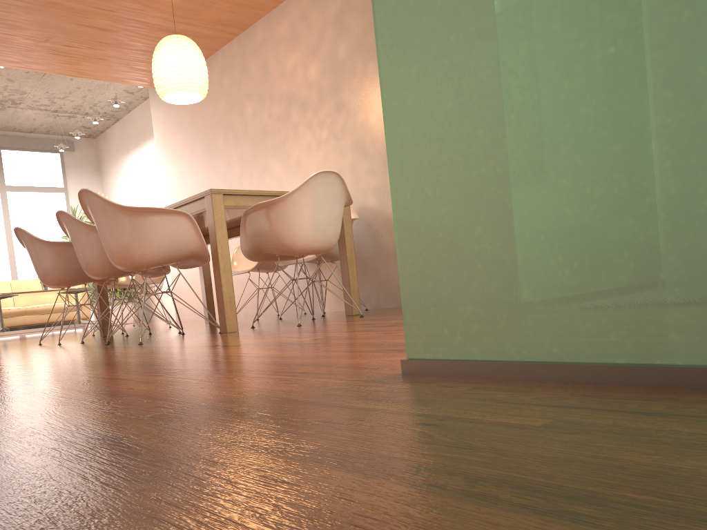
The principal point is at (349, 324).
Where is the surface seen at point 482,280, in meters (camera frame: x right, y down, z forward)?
(0.22, -0.07, 1.01)

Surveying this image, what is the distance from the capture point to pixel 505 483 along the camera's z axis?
1.63 feet

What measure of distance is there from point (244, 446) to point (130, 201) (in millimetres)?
10421

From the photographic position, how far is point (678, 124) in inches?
30.1

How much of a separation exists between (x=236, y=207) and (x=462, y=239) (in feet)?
8.75

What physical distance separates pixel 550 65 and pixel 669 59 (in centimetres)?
17

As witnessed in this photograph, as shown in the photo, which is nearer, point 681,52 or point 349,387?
point 681,52

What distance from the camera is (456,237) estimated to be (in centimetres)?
104

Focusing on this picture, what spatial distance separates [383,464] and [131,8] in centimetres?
583

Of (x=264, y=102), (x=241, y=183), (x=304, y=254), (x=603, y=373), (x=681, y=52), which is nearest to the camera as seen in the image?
(x=681, y=52)

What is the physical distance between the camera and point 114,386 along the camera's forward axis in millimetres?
1441

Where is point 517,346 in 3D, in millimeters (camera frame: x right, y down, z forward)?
(270, 36, 979)

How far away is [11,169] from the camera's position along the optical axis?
10.2 meters

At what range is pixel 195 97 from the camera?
4840mm

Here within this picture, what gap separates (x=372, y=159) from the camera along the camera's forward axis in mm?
4835

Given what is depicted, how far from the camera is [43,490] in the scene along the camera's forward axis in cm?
62

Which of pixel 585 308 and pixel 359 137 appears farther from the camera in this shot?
pixel 359 137

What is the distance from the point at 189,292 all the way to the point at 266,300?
66.6 inches

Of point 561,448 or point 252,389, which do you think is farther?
point 252,389

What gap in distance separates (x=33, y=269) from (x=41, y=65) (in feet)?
16.3

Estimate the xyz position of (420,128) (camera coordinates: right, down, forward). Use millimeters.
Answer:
(127, -347, 1077)

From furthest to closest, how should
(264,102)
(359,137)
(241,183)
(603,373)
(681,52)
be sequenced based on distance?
(241,183) → (264,102) → (359,137) → (603,373) → (681,52)

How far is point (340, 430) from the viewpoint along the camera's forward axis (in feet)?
2.45
